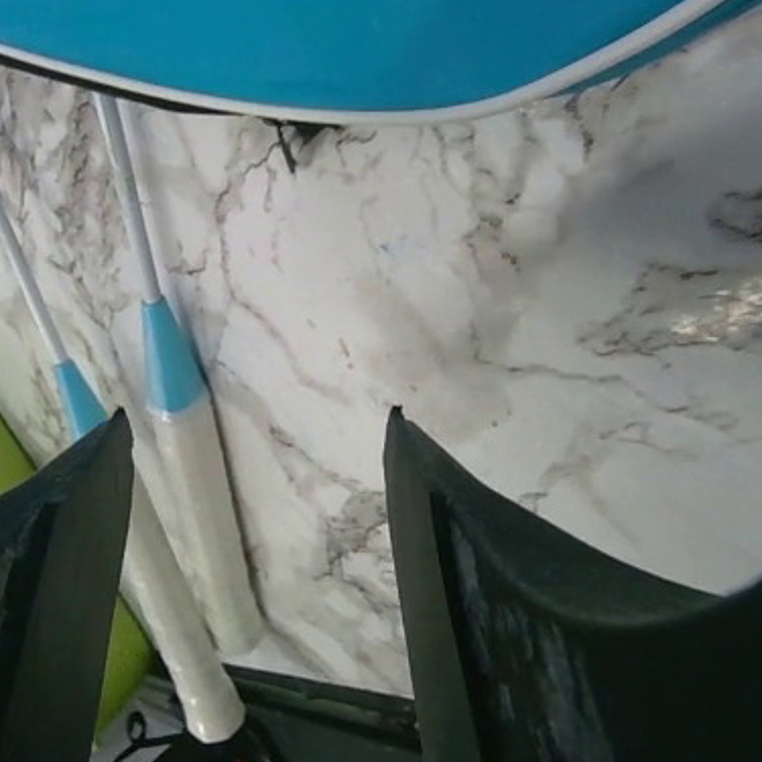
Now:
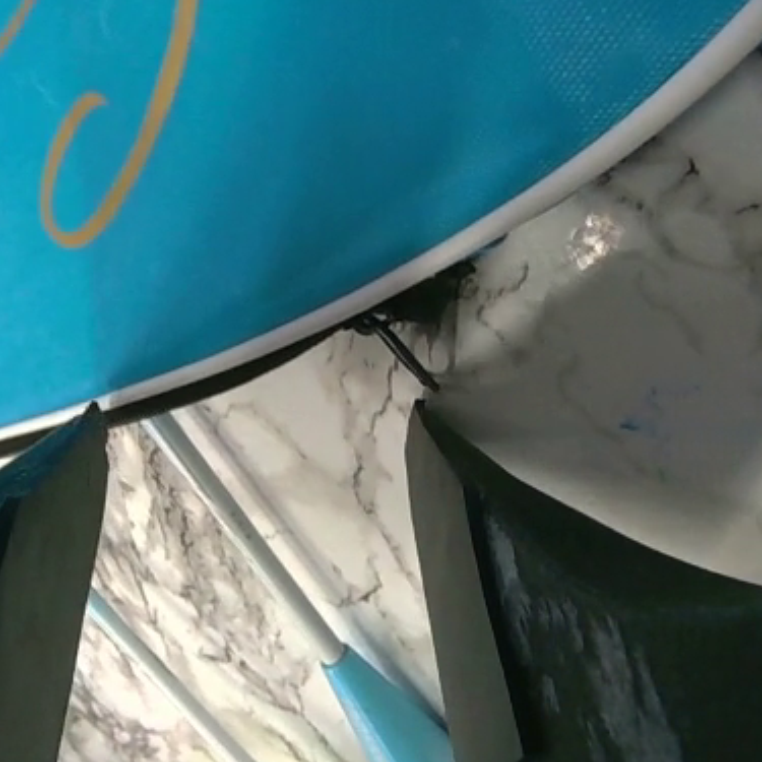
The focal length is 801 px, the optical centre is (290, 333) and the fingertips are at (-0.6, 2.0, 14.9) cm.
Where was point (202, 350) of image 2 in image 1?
[162, 82]
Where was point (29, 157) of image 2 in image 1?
out of view
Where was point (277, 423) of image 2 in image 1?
[185, 136]
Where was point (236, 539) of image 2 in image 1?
[122, 197]
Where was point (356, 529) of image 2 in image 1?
[205, 227]
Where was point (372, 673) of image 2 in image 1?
[172, 322]
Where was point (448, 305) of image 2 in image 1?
[323, 128]
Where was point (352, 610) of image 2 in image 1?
[177, 277]
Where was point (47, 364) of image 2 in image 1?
[45, 23]
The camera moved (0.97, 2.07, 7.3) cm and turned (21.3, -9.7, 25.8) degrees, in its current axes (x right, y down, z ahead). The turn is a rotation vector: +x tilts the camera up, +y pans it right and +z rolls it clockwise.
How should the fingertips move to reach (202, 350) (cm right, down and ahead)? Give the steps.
In image 1: (162, 82)
Lens distortion: small
Corrected for the turn = (162, 82) rotated by (-21.3, 9.7, -25.8) degrees = (271, 427)
Shift in y = 427 − 350 = 77 px
Pixels from centre = 427 − 333 = 94 px
Depth = (focal length × move down − pixels from centre × move ahead) ÷ shift = (801 × 2.07 − 94 × 7.3) ÷ 77 = (1658.07 − 686.2) ÷ 77 = 971.87 ÷ 77 = 12.6 cm
Right of the camera = (x − centre x) × depth ÷ focal length = (202 − 290) × 12.6 ÷ 801 = -1.4 cm
Down from the camera = (y − centre y) × depth ÷ focal length = (350 − 333) × 12.6 ÷ 801 = 0.3 cm
From the fingertips = (right, down, depth) − fingertips = (-1.4, 0.3, 12.6) − (-0.6, 2.0, 14.9) = (-0.8, -1.7, -2.3) cm
Between the fingers? no
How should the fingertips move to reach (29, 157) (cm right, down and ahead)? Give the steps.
In image 1: out of view, so can't triangulate
Depth ≈ 13.4 cm
Right of the camera = (x − centre x) × depth ÷ focal length = (29 − 290) × 13.4 ÷ 801 = -4.4 cm
Down from the camera = (y − centre y) × depth ÷ focal length = (157 − 333) × 13.4 ÷ 801 = -2.9 cm
From the fingertips = (right, down, depth) − fingertips = (-4.4, -2.9, 13.4) − (-0.6, 2.0, 14.9) = (-3.8, -4.9, -1.5) cm
Between the fingers? no
